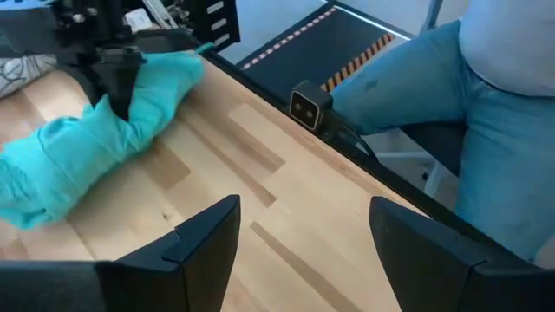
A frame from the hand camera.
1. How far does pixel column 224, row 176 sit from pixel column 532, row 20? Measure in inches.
approximately 23.4 in
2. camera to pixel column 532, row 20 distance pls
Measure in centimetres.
approximately 48.9 cm
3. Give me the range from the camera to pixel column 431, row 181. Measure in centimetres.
approximately 106.4 cm
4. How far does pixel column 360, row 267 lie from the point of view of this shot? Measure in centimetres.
approximately 28.3 cm
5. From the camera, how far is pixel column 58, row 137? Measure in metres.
approximately 0.271 m
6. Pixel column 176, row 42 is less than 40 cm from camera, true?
yes
